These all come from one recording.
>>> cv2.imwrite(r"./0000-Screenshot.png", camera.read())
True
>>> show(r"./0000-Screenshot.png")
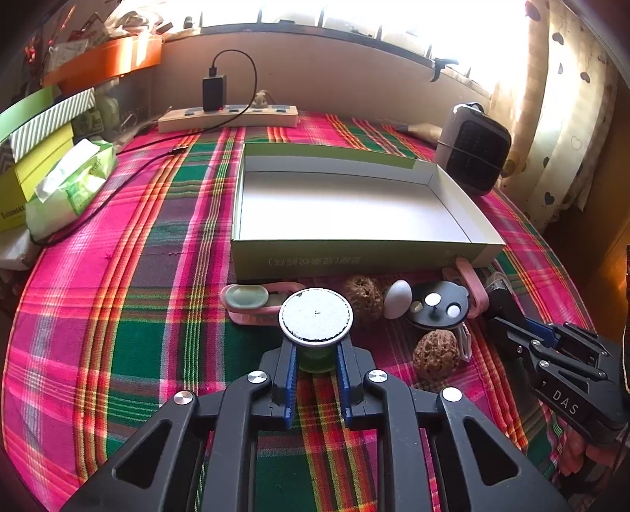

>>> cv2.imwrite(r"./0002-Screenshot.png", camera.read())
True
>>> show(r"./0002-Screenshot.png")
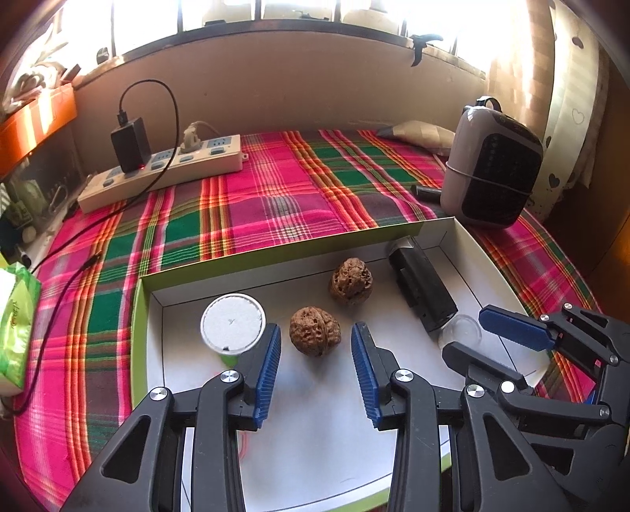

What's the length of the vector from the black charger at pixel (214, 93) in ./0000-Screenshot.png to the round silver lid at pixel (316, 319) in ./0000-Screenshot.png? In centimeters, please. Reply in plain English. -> Somewhere around 41.5 cm.
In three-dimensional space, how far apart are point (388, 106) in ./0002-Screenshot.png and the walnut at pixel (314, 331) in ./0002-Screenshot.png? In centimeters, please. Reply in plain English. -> I'd say 47.9 cm.
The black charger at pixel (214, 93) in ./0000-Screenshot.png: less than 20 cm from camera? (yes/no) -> No.
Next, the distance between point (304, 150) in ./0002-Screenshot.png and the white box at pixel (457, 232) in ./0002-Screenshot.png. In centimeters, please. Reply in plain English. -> The distance is about 24.2 cm.
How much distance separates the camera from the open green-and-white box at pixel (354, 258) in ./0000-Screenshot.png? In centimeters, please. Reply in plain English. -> Somewhere near 15.5 cm.
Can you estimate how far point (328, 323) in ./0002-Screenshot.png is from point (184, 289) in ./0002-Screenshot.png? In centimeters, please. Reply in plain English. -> About 9.4 cm, straight-line.
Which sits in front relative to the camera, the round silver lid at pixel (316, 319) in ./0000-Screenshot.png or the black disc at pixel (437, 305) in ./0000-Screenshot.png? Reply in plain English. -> Pretty sure it's the round silver lid.
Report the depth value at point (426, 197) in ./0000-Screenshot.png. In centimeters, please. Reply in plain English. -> It's about 26.9 cm away.
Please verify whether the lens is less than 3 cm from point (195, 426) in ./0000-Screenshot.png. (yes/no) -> No.
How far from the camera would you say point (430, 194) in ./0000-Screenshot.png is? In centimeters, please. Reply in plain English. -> Maybe 27.6 cm.
